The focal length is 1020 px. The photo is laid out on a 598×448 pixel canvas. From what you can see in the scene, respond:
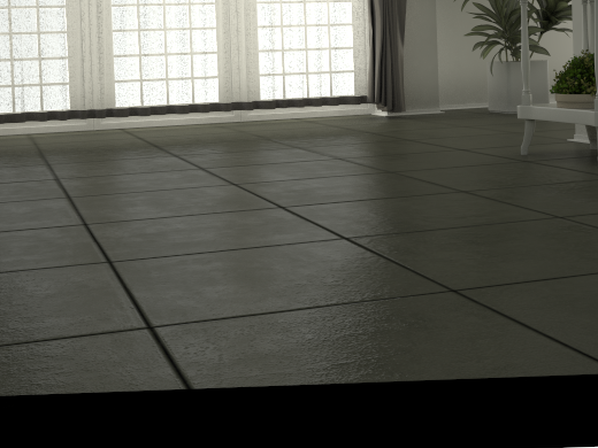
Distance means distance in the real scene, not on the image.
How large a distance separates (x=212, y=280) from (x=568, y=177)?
1.79m

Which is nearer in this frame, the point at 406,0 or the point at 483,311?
the point at 483,311

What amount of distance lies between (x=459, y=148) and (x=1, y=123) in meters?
3.04

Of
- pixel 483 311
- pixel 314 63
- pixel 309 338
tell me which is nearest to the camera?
pixel 309 338

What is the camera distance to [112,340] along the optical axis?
176 cm

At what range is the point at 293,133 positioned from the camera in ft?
19.3

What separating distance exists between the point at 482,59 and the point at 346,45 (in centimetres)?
127

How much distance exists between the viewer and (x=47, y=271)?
234cm

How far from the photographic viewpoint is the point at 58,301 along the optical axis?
80.9 inches

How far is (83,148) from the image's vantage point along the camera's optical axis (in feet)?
17.8

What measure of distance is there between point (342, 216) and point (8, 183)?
5.53ft

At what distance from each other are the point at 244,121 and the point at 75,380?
18.3 feet

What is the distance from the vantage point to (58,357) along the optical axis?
1677mm

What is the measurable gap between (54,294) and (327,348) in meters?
0.71

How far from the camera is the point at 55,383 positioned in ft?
5.09

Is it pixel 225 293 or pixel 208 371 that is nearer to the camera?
pixel 208 371

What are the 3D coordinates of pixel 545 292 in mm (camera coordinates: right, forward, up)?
(470, 1954, -129)

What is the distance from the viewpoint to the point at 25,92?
20.8ft

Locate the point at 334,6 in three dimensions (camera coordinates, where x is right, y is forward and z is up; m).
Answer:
(0.24, 6.75, 1.47)

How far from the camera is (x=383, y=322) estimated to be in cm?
180

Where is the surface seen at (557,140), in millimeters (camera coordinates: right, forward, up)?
(1246, 4858, 398)

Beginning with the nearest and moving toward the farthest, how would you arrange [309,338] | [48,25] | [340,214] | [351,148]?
[309,338] < [340,214] < [351,148] < [48,25]

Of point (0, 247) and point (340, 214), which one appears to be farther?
point (340, 214)
